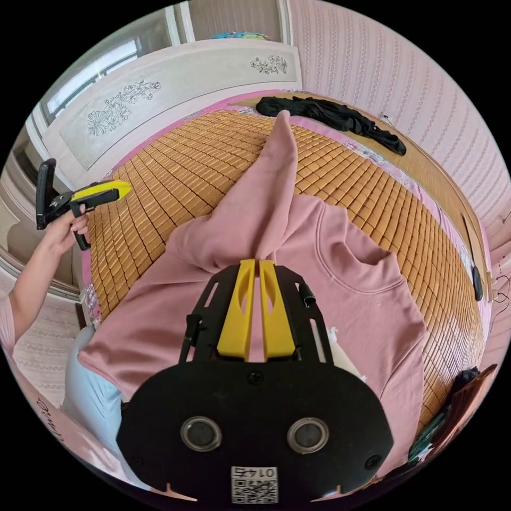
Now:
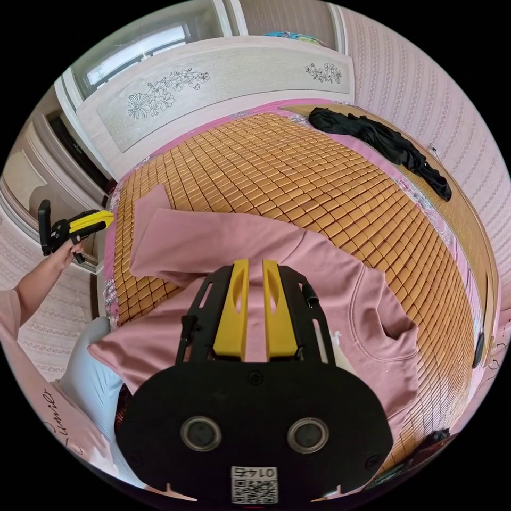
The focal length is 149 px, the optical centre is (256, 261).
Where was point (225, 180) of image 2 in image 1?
[182, 170]
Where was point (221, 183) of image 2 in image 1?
[179, 173]
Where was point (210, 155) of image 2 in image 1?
[167, 154]
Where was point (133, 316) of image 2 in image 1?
[112, 309]
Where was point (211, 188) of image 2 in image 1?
[170, 179]
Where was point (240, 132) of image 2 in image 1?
[193, 131]
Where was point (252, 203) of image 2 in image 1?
[207, 181]
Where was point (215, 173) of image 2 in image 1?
[173, 167]
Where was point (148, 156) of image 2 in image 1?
[111, 169]
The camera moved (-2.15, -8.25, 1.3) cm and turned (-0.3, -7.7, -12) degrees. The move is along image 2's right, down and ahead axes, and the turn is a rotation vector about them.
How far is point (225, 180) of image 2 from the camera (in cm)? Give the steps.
Same point in image 1: (182, 170)
Lens distortion: too large to triangulate
Estimated depth ≈ 36.9 cm
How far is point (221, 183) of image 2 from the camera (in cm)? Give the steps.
Same point in image 1: (179, 173)
Lens distortion: too large to triangulate
Estimated depth ≈ 36.6 cm
